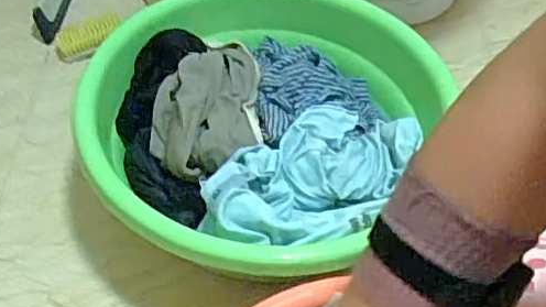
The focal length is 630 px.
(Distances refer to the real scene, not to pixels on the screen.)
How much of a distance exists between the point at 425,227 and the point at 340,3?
0.400 meters

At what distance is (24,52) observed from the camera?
0.799 metres

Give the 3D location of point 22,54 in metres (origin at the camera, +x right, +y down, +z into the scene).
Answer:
(-0.323, -0.128, 0.796)

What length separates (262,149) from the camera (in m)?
0.580

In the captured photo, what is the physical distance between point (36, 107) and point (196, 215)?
0.282 meters

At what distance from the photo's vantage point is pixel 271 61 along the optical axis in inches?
26.76

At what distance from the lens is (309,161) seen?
58.4 cm

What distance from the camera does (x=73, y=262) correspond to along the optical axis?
2.022 feet

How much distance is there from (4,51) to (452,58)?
1.920ft

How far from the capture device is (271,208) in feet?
1.832

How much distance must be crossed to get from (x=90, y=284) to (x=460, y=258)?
1.265 ft

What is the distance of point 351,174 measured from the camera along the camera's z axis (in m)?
0.578

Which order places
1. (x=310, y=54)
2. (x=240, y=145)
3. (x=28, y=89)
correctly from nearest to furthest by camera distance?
1. (x=240, y=145)
2. (x=310, y=54)
3. (x=28, y=89)

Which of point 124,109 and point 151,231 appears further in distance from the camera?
point 124,109

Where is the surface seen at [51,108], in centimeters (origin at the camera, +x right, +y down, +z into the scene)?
(-26.5, -5.4, 73.6)

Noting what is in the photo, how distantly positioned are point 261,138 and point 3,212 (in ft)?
0.942

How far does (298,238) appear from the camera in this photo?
0.546 metres

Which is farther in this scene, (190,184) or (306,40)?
(306,40)

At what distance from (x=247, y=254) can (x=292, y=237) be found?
0.208 ft

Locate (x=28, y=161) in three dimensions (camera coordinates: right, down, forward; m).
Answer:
(-0.274, 0.009, 0.686)

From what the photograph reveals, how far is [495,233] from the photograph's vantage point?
0.342 metres

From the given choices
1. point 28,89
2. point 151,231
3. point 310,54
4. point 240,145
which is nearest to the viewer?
point 151,231

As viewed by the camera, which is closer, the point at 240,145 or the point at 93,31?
the point at 240,145
